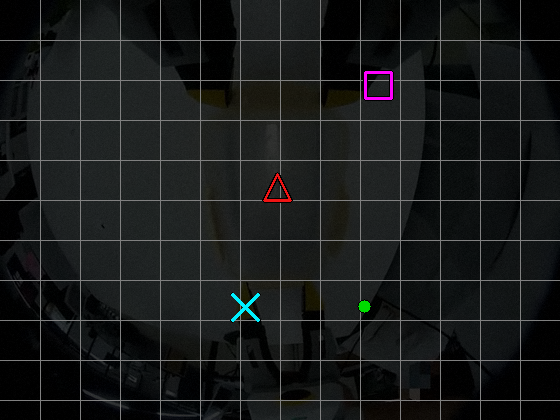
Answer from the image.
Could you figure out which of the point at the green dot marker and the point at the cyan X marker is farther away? the point at the green dot marker
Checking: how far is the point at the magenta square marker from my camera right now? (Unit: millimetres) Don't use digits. one hundred seventy millimetres
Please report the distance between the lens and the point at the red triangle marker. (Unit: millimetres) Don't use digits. one hundred ninety-nine millimetres
